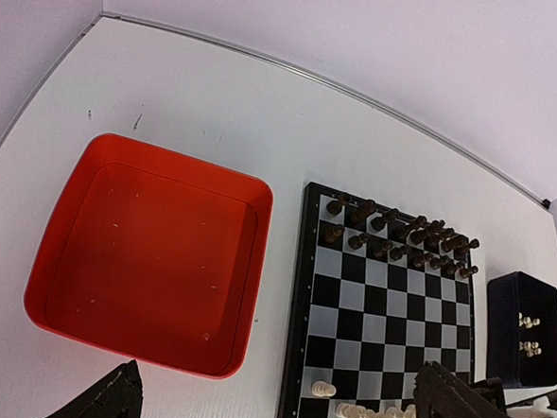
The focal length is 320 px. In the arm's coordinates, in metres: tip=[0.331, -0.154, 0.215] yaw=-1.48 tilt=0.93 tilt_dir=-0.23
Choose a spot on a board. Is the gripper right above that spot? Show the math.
Board: pixel (371, 317)
Spot straight below the gripper: (191, 365)
Offset right in the image ≈ 0.186 m
Offset up in the image ≈ 0.050 m
Image right, in the arm's axes = (cos(yaw), sin(yaw)) = (cos(-1.48), sin(-1.48)) = (0.091, -0.996)
Image up, in the arm's axes = (-sin(yaw), cos(yaw)) = (0.996, 0.091)
Move = offset right * image right + offset up * image up = 0.186 * (0.091, -0.996) + 0.050 * (0.996, 0.091) = (0.067, -0.181) m
New position = tip + move = (0.331, -0.154) + (0.067, -0.181) = (0.398, -0.335) m
Length of the move = sqrt(0.067^2 + (-0.181)^2) = 0.193 m
Lined up (within 0.02 m)? 0.193 >= 0.02, so no
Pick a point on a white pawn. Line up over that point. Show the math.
White pawn: pixel (321, 388)
Spot straight below the gripper: (191, 365)
Offset right in the image ≈ 0.120 m
Offset up in the image ≈ -0.022 m
Image right, in the arm's axes = (cos(yaw), sin(yaw)) = (cos(-1.48), sin(-1.48)) = (0.091, -0.996)
Image up, in the arm's axes = (-sin(yaw), cos(yaw)) = (0.996, 0.091)
Move = offset right * image right + offset up * image up = 0.120 * (0.091, -0.996) + (-0.022) * (0.996, 0.091) = (-0.011, -0.122) m
New position = tip + move = (0.331, -0.154) + (-0.011, -0.122) = (0.320, -0.276) m
Length of the move = sqrt((-0.011)^2 + (-0.122)^2) = 0.122 m
Lined up to begin with (within 0.02 m)? 0.122 >= 0.02, so no
